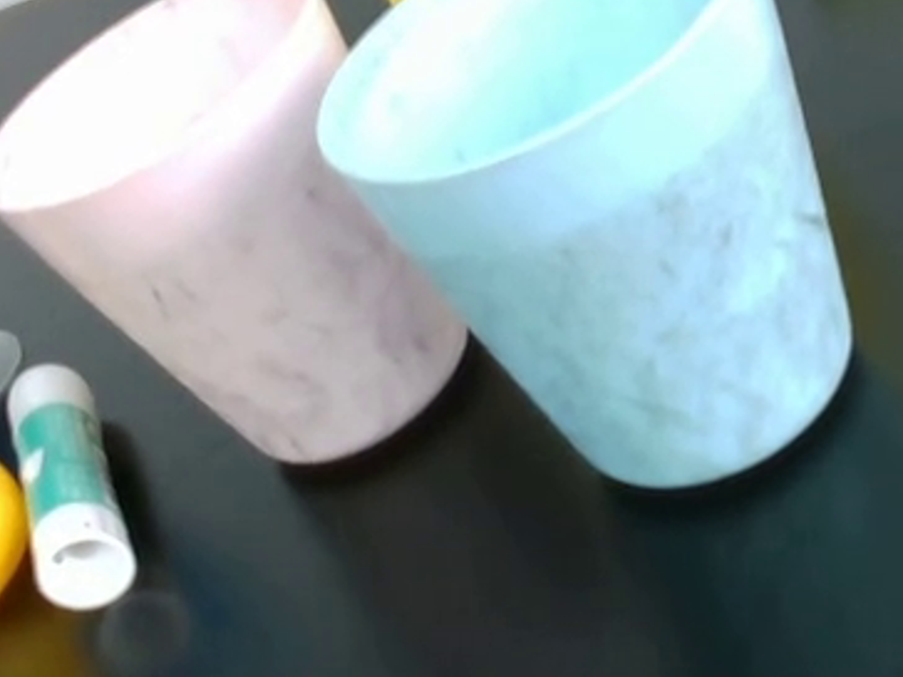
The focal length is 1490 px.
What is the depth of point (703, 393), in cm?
23.5
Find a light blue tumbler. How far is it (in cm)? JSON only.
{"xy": [611, 194], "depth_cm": 20.4}
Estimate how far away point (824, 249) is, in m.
0.24
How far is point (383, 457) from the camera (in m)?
0.30
